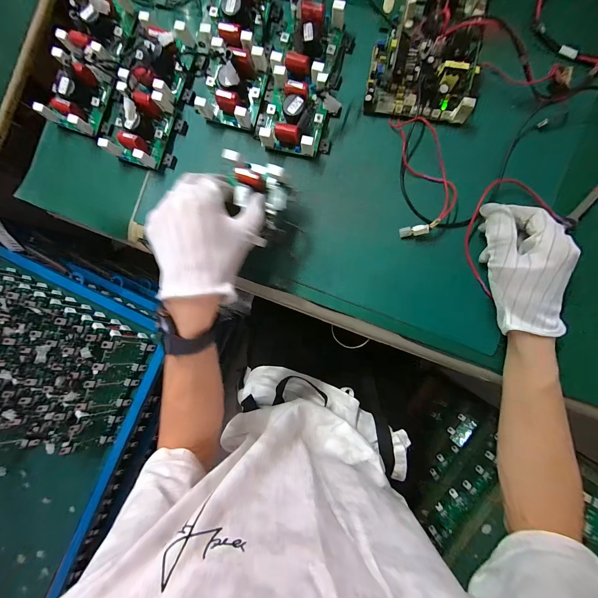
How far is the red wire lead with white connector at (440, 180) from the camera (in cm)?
31.8
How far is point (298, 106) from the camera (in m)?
0.310
